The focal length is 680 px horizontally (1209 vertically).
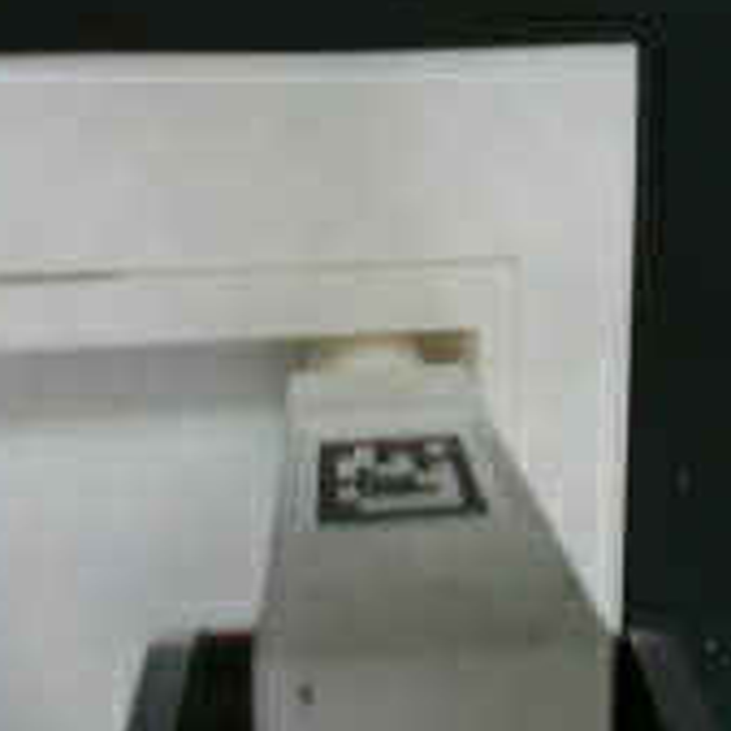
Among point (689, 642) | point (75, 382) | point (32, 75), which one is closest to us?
point (32, 75)

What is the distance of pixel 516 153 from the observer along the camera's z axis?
117mm

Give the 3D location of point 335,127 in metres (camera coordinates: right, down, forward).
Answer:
(-0.005, -0.023, 0.115)

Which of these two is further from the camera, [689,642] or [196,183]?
[689,642]

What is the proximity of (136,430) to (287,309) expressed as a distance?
47 millimetres

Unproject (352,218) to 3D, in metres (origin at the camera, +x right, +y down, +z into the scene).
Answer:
(-0.002, -0.014, 0.117)

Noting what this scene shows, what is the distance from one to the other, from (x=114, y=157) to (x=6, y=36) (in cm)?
4.2

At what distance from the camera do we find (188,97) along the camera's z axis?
0.11 metres

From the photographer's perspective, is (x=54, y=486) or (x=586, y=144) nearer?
(x=586, y=144)

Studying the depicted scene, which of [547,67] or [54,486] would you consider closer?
[547,67]

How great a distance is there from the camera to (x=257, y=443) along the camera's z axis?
148 millimetres

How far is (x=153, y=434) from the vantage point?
0.15m

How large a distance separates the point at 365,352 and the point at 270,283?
0.064 feet

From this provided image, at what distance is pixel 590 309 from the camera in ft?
0.40

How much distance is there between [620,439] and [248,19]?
0.281 ft

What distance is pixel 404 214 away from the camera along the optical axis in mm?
117

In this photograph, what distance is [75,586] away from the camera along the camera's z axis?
0.491 feet

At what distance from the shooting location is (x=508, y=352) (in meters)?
0.12

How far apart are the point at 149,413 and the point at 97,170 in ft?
0.13

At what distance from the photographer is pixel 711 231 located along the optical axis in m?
0.15

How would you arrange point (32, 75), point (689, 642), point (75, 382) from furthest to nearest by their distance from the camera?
point (689, 642), point (75, 382), point (32, 75)

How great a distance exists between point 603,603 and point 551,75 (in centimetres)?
5.6

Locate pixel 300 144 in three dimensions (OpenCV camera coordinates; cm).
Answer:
(-1.1, -2.1, 11.5)
